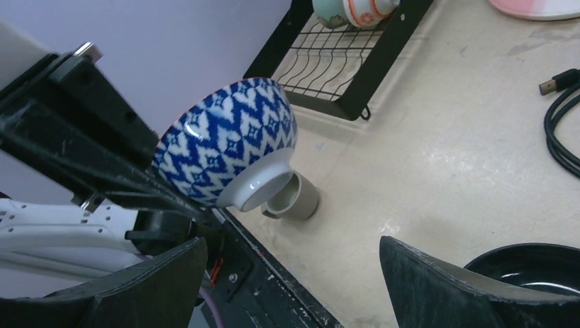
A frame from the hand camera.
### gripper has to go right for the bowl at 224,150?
No

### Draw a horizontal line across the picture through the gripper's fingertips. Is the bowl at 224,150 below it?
No.

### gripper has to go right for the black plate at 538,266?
Yes

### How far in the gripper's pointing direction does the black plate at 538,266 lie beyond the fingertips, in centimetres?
Roughly 3.5 centimetres ahead of the tips.

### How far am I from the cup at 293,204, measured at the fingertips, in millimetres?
roughly 238 millimetres

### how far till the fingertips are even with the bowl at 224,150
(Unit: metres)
0.058 metres ahead.

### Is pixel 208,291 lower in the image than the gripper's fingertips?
Yes.

